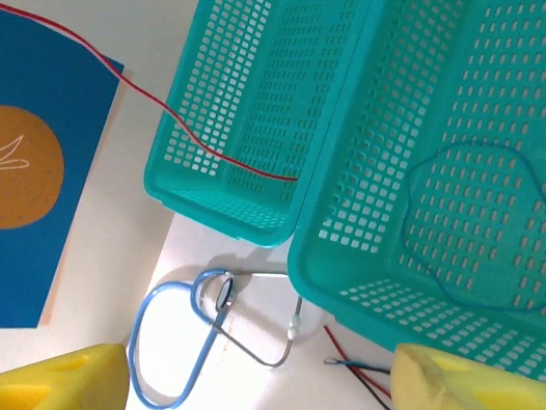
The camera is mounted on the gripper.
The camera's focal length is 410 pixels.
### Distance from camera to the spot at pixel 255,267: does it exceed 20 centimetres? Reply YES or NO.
YES.

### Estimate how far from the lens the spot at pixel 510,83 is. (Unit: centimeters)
36.0 centimetres.

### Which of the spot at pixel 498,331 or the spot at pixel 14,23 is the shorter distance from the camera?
That's the spot at pixel 498,331.

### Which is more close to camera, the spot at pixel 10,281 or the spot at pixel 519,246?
The spot at pixel 519,246 sits closer.

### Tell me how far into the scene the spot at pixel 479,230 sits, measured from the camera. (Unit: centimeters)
The spot at pixel 479,230 sits about 35.1 centimetres away.

